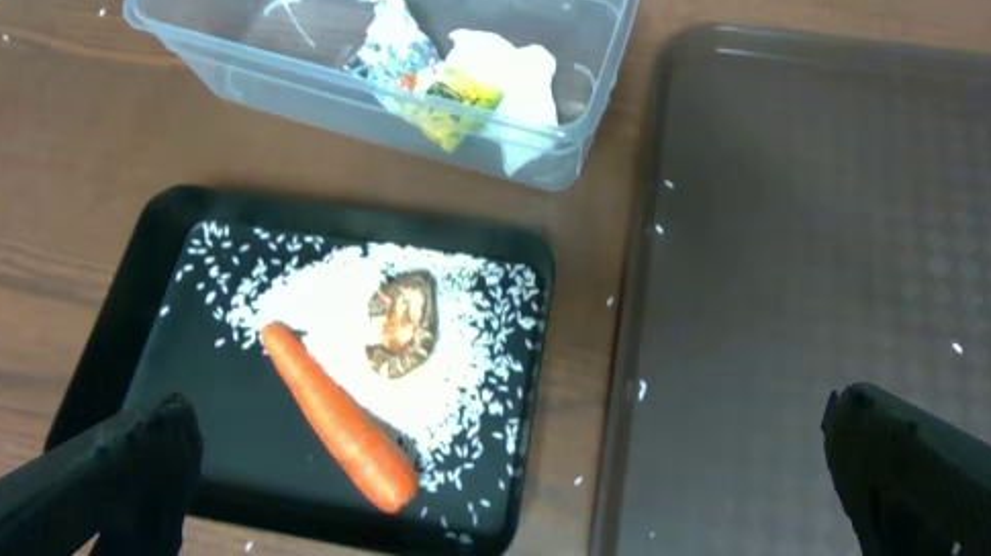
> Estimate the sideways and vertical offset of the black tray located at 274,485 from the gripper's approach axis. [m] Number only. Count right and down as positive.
-0.139, 0.252
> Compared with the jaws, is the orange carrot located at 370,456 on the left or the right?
left
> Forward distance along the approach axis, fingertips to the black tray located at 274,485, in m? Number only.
0.197
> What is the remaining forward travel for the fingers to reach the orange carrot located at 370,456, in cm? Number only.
19.2
